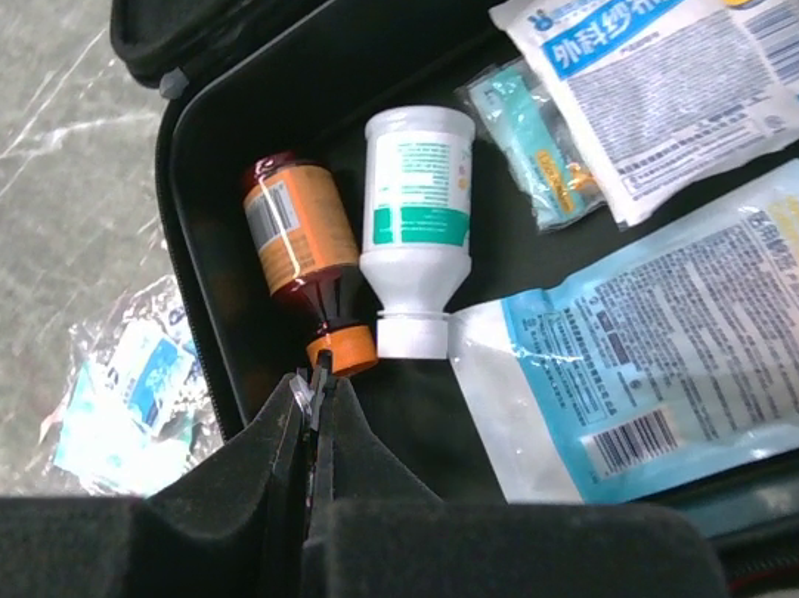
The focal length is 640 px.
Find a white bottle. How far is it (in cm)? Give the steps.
Position in the image: (415, 225)
Endpoints: (413, 358), (419, 107)
Apparent size = √((419 − 413)² + (358 − 107)²) = 251 px
Real size ≈ 9.8 cm
Distance from the camera = focal length × real size ÷ apparent size = 640 × 9.8 ÷ 251 = 25.0 cm
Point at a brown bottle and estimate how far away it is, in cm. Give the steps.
Position in the image: (293, 207)
Endpoints: (276, 156), (349, 374)
Apparent size = √((349 − 276)² + (374 − 156)²) = 230 px
Real size ≈ 10.0 cm
Distance from the camera = focal length × real size ÷ apparent size = 640 × 10.0 ÷ 230 = 27.8 cm
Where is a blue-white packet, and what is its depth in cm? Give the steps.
Position in the image: (751, 337)
Endpoints: (676, 222), (783, 450)
Apparent size = √((783 − 676)² + (450 − 222)²) = 252 px
Real size ≈ 8.8 cm
Distance from the camera = focal length × real size ÷ apparent size = 640 × 8.8 ÷ 252 = 22.3 cm
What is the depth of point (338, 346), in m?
0.269
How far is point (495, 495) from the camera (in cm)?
26.8
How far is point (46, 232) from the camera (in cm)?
40.9
